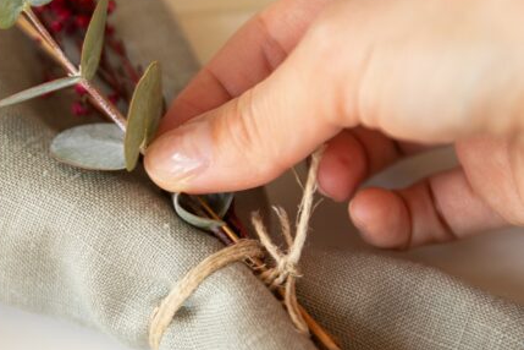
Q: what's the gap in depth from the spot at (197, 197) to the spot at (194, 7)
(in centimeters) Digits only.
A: 6.5
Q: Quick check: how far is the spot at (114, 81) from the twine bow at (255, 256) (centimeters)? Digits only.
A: 6.9
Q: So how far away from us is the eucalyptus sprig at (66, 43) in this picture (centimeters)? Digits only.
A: 45.2
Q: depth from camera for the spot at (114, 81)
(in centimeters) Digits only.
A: 44.7
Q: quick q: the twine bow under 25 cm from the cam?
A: no
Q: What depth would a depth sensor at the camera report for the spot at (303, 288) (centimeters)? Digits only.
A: 40.3
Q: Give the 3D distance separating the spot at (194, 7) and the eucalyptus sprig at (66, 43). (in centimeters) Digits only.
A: 4.9
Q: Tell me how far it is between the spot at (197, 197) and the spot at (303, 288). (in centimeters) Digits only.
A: 3.5
